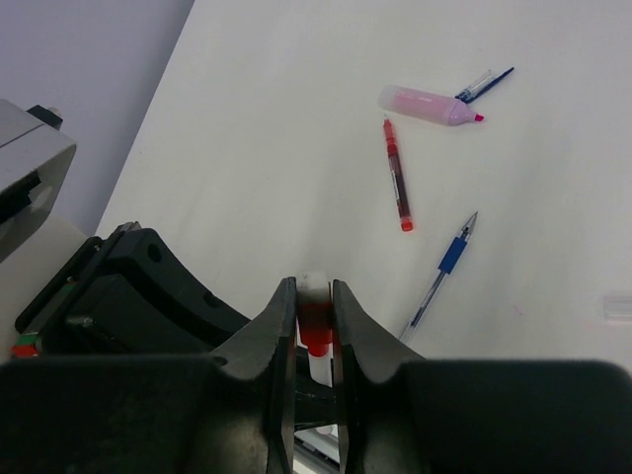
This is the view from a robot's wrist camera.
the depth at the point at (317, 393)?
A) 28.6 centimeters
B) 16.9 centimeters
B
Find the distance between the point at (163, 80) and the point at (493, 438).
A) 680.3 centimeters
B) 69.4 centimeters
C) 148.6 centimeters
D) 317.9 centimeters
B
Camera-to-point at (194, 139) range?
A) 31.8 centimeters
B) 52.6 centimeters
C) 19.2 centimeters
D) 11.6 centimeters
B
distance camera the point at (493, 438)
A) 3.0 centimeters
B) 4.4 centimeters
A
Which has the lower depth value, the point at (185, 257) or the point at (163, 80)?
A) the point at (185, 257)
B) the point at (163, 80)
A
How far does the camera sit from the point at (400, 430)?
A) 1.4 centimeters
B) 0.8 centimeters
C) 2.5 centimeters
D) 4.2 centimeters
D
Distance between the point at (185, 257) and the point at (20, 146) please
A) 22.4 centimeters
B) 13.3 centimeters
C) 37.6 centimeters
C
